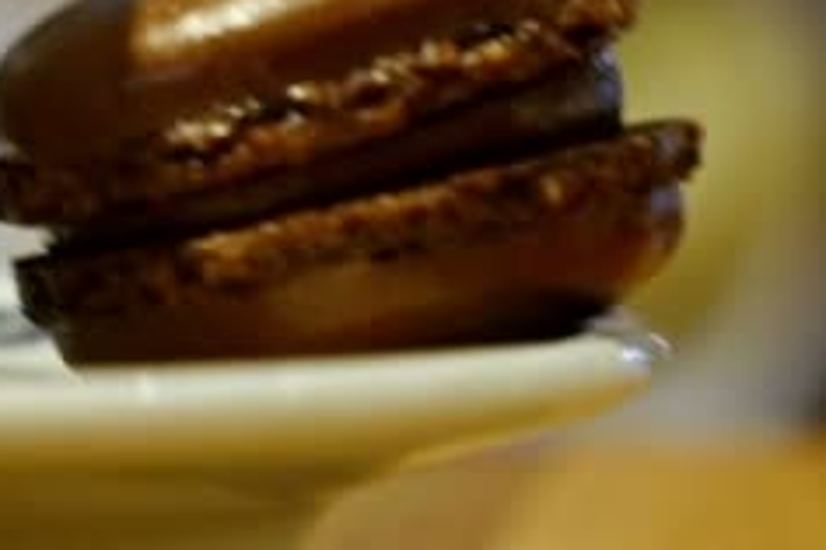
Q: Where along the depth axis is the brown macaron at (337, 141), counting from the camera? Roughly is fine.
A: Along the camera's viewing axis, the brown macaron at (337, 141) is 27 centimeters out.
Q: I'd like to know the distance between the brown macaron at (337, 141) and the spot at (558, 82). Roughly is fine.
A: The Euclidean distance from the brown macaron at (337, 141) to the spot at (558, 82) measures 2 centimeters.
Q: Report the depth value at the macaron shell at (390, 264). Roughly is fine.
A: Looking through the camera, the macaron shell at (390, 264) is about 27 centimeters away.
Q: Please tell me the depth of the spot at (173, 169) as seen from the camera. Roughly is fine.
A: Seen from the camera, the spot at (173, 169) lies at a depth of 28 centimeters.
